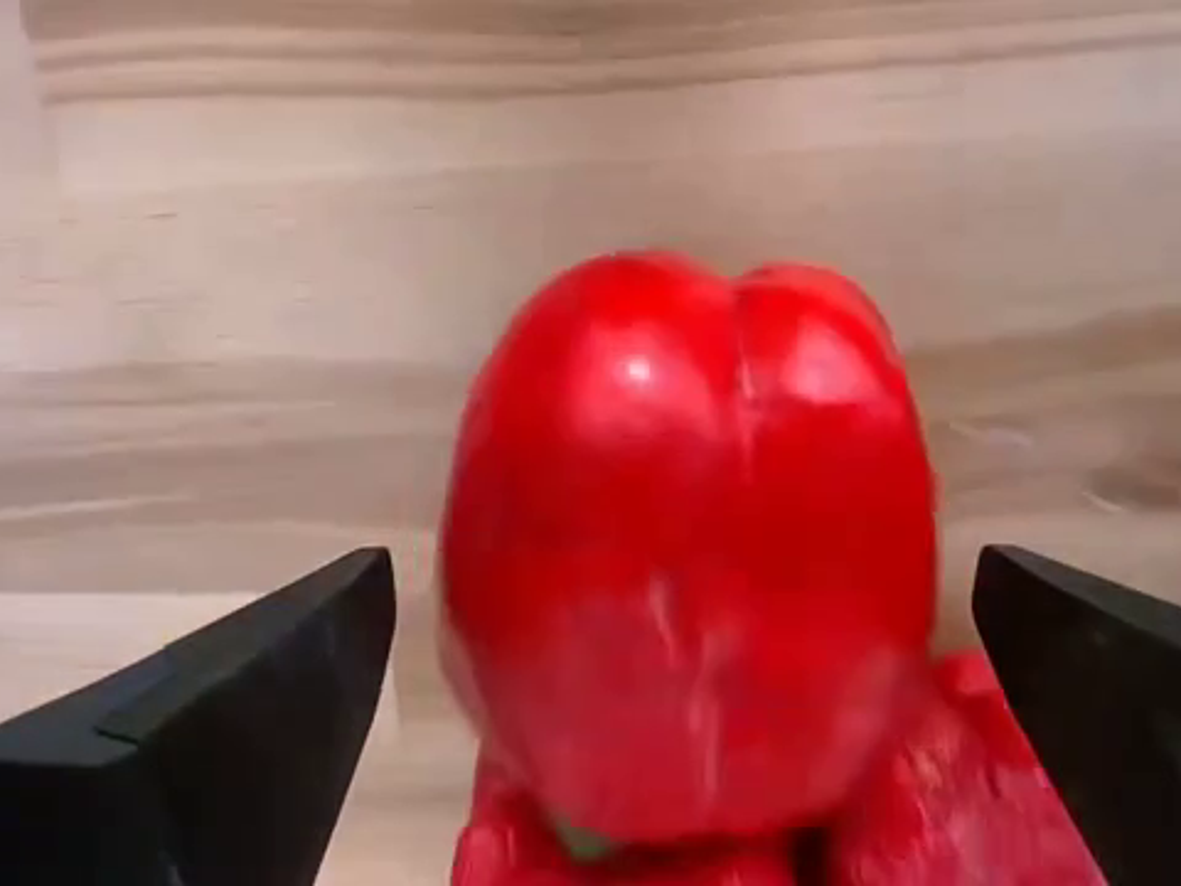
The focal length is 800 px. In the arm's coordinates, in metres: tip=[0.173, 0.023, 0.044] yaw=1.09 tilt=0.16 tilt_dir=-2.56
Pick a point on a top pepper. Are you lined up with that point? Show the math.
Top pepper: at (682, 542)
Spot straight below the gripper: (701, 581)
Gap right in the image ≈ -0.002 m
Gap up in the image ≈ 0.007 m
Image right, in the arm's axes = (cos(yaw), sin(yaw)) = (cos(1.09), sin(1.09)) = (0.462, 0.887)
Image up, in the arm's axes = (-sin(yaw), cos(yaw)) = (-0.887, 0.462)
Move = gap right · image right + gap up · image up = -0.002 · (0.462, 0.887) + 0.007 · (-0.887, 0.462) = (-0.007, 0.001) m
Goal = tip + move = (0.173, 0.023) + (-0.007, 0.001) = (0.166, 0.024) m
Length of the move = √((-0.007)² + 0.001²) = 0.007 m
Lined up (within 0.02 m)? 0.007 < 0.02, so yes
